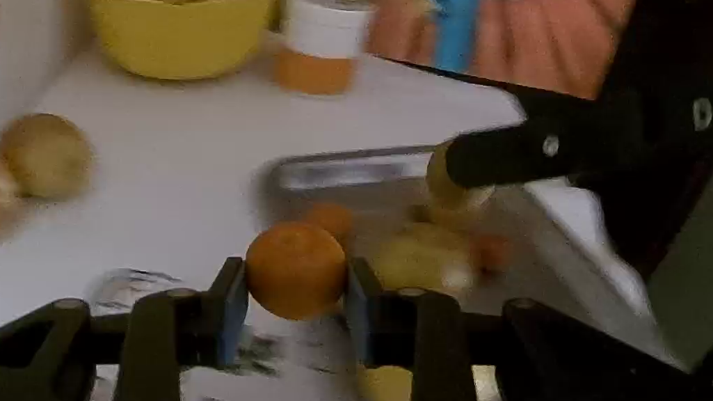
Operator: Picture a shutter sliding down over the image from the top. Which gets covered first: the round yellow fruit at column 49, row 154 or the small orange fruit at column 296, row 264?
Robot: The round yellow fruit
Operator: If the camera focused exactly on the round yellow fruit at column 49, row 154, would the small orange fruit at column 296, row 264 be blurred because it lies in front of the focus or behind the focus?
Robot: In front of the focus
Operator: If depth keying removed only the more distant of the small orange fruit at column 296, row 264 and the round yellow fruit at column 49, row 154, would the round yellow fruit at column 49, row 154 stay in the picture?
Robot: No
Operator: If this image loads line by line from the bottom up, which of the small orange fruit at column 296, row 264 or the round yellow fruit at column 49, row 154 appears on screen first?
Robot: The small orange fruit
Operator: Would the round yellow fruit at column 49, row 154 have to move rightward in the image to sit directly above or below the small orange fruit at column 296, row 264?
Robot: Yes
